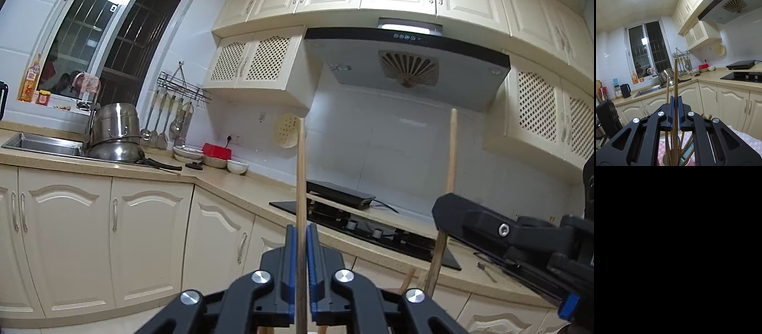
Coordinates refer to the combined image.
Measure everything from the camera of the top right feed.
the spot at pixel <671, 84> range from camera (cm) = 121.0
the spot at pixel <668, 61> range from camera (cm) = 169.1
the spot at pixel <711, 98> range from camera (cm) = 98.0
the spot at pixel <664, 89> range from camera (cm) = 108.1
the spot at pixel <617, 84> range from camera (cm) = 121.4
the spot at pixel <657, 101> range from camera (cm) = 104.1
